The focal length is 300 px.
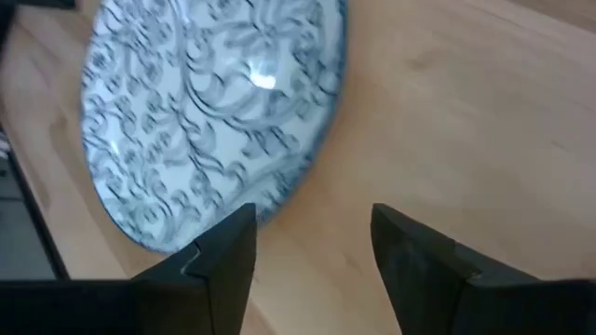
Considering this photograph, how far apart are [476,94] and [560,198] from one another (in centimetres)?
4.5

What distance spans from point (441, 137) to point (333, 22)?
0.206 ft

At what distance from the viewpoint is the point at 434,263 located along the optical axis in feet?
0.225

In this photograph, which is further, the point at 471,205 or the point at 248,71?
the point at 248,71

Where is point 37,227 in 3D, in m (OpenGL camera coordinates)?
(-0.290, -0.068, -0.338)

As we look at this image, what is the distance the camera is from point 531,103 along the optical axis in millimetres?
104

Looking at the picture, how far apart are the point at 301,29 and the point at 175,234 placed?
0.385ft

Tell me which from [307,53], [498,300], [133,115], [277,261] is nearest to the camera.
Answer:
[498,300]

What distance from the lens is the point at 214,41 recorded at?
160 mm

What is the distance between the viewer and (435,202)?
11.9 cm

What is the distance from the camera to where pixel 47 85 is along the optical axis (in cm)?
35.8

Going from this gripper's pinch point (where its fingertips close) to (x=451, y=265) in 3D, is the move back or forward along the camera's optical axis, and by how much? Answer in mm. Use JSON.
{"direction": "back", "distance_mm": 45}

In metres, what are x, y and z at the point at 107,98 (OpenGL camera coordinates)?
(-0.129, 0.047, -0.206)

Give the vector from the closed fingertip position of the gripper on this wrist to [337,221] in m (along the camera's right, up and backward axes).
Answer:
(0.008, -0.006, -0.031)

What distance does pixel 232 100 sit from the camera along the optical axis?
5.83 inches

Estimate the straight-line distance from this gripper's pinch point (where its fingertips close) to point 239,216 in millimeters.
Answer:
33

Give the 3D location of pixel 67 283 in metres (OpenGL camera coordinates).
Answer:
(-0.027, -0.014, -0.035)

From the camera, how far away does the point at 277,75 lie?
0.438 feet

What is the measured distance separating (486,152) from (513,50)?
37 millimetres

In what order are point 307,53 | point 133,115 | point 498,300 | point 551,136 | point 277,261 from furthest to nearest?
point 133,115 → point 277,261 → point 307,53 → point 551,136 → point 498,300

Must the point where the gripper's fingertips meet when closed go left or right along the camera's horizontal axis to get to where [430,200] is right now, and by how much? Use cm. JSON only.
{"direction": "right", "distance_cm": 4.2}

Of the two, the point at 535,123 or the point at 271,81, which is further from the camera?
the point at 271,81

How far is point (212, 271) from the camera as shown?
6.1 centimetres

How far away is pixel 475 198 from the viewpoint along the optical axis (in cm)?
11.1

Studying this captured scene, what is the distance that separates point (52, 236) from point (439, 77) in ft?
1.252

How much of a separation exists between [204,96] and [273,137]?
53 mm

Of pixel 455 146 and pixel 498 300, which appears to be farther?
pixel 455 146
